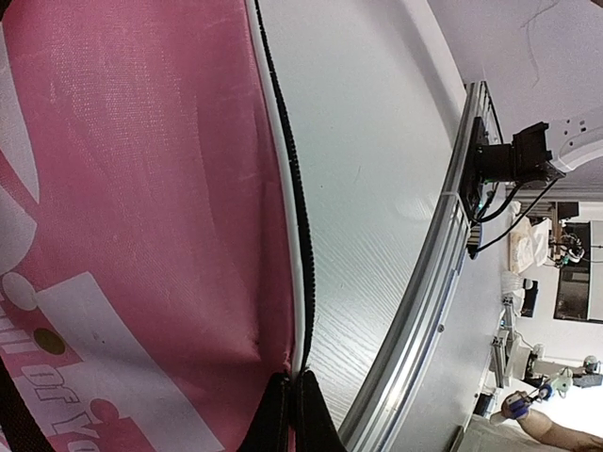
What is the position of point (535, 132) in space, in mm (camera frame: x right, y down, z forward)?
(352, -128, 360)

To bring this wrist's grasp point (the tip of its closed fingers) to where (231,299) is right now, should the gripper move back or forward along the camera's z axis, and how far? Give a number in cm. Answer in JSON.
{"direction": "forward", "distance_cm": 7.7}

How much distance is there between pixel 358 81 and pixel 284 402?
269 millimetres

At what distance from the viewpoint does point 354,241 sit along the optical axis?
267 mm

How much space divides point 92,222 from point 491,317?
79.3 cm

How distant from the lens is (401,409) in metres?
0.32

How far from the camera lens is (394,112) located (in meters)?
0.31

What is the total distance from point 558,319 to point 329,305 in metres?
5.15

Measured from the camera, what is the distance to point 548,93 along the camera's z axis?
447 millimetres

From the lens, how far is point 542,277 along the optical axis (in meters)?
3.95

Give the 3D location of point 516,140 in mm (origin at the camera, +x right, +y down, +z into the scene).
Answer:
(342, -121, 396)

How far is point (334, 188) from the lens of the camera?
0.25 meters

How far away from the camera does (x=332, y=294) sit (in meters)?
0.25

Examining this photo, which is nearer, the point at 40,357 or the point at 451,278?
the point at 40,357

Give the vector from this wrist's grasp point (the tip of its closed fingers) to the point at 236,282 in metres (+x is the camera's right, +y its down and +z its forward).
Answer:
(-0.030, -0.018, 0.080)

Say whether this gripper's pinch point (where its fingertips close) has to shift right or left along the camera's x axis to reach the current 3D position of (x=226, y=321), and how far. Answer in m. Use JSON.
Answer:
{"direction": "left", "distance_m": 0.035}

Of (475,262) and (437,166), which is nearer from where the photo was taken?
(437,166)

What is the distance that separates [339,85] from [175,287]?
20.3 cm

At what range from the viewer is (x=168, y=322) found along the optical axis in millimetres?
152

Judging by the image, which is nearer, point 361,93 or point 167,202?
point 167,202

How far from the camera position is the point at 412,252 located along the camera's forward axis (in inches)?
13.41

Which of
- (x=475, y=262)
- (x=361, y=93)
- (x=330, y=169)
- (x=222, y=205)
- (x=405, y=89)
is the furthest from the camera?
(x=475, y=262)

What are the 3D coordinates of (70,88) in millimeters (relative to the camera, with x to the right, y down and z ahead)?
(-108, -64, 121)

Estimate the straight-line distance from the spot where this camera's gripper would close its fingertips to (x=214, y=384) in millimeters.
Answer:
92

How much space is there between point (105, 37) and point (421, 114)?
0.35 m

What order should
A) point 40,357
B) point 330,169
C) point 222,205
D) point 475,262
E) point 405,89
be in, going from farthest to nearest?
point 475,262 → point 405,89 → point 330,169 → point 222,205 → point 40,357

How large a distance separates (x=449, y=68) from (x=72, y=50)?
525 millimetres
